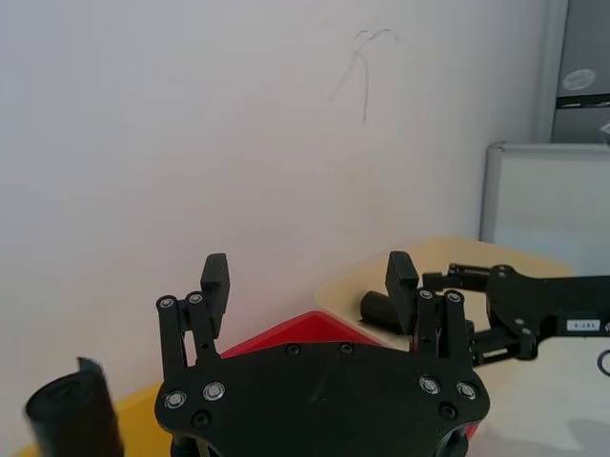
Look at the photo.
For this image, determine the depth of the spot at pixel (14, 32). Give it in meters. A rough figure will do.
0.32 meters

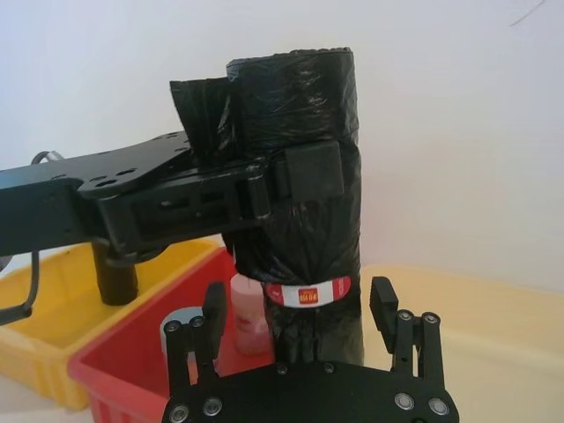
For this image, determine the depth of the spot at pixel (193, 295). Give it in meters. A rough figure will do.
0.40 meters

